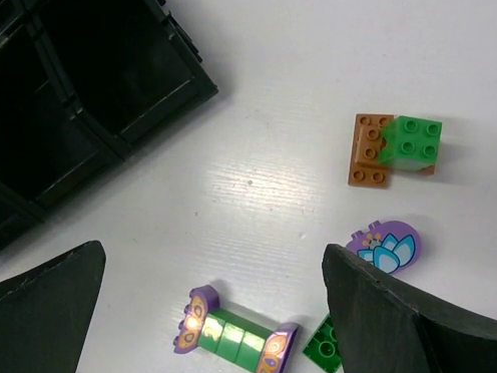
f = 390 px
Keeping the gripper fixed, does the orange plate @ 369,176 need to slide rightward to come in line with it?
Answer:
No.
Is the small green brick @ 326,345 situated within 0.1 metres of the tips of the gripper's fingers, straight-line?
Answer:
No.
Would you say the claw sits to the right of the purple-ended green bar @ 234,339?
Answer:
No.
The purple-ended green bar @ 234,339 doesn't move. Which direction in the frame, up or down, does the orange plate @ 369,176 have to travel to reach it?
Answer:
down
